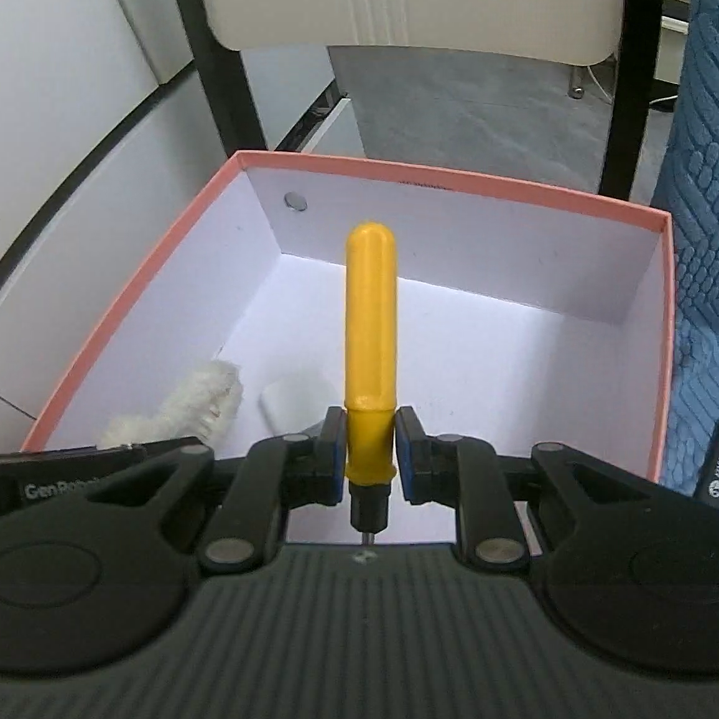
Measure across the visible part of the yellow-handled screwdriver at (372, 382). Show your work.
Real span ~ 1.5 cm
Endpoints: (345, 382), (396, 383)
Span in the image = sqrt((396 - 345)**2 + (383 - 382)**2) = 51 px
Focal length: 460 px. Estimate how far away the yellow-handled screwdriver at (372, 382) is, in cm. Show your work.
Distance from the camera = focal length * real span / span in the image = 460 * 1.5 / 51 = 13.5 cm
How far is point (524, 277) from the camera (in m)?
0.318
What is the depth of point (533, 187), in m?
0.253
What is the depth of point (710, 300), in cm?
26.5
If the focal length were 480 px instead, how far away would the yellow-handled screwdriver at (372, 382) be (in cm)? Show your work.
Distance from the camera = focal length * real span / span in the image = 480 * 1.5 / 51 = 14.1 cm
